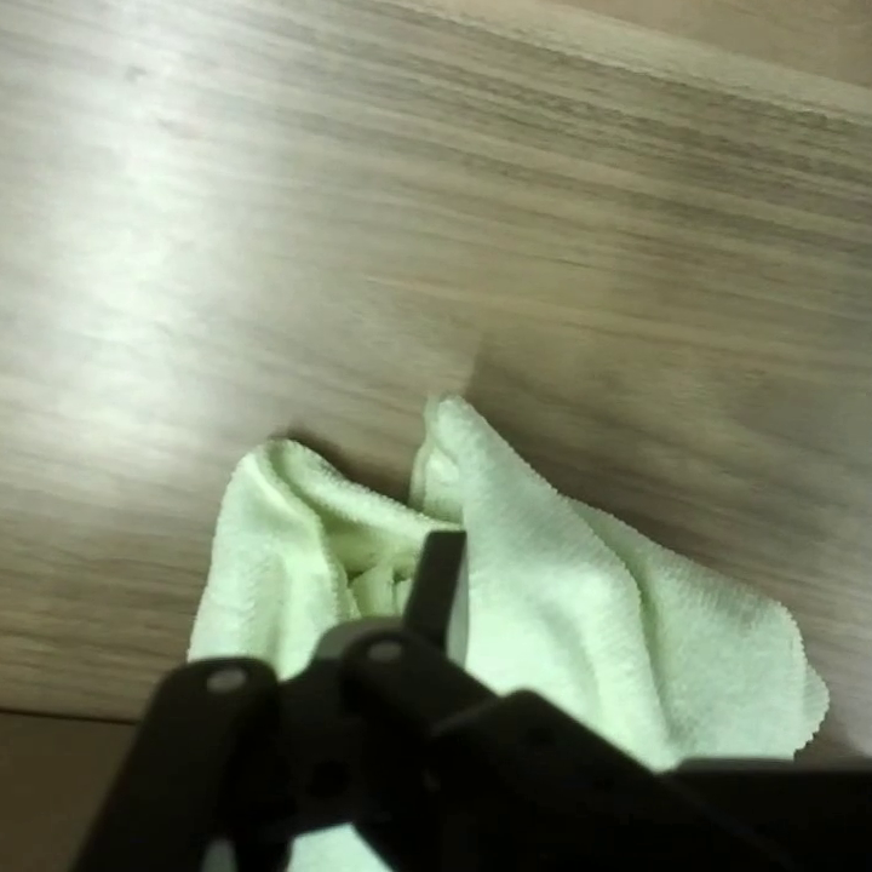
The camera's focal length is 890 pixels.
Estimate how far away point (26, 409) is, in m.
0.279
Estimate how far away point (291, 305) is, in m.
0.277
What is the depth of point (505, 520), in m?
0.245
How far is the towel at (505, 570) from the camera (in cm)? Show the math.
True size ≈ 17.6 cm
Endpoints: (222, 503), (801, 641)
Size in pixels = √((801 - 222)² + (641 - 503)²) = 595 px
Depth = focal length · true size / size in pixels = 890 · 17.6 / 595 = 26.3 cm
